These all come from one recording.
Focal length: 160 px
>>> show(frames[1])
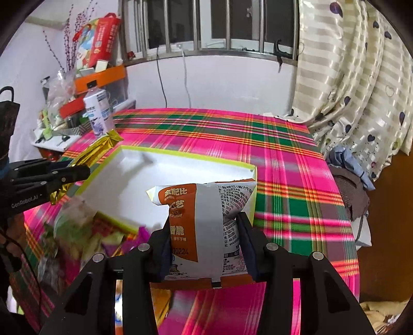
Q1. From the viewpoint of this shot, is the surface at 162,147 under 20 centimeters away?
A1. Nope

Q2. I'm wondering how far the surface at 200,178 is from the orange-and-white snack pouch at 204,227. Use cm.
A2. 18.3 centimeters

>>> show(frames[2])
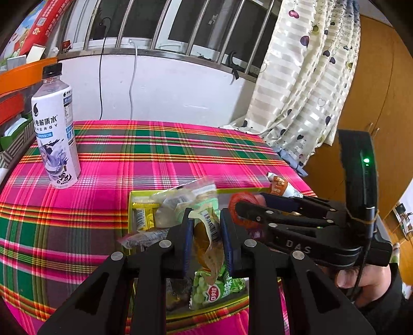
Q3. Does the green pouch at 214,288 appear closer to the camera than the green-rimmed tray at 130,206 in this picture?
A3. Yep

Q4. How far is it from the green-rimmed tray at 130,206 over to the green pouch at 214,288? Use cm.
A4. 13.1 centimeters

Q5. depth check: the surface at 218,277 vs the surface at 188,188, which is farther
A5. The surface at 188,188

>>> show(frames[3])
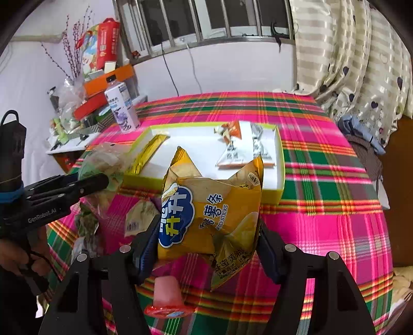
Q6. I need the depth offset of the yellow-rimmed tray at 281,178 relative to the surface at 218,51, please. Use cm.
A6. -37.1 centimeters

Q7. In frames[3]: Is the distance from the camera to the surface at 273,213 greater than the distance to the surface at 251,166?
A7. Yep

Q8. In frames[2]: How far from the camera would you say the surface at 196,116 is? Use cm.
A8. 67.8 centimeters

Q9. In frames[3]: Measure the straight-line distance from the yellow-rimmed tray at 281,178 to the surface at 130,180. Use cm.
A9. 23.7 centimeters

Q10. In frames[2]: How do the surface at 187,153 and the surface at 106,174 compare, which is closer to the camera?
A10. The surface at 106,174

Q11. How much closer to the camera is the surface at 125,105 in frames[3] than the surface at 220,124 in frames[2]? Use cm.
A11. 37.7 centimeters

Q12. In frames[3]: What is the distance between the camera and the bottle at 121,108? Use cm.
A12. 36.6 centimeters

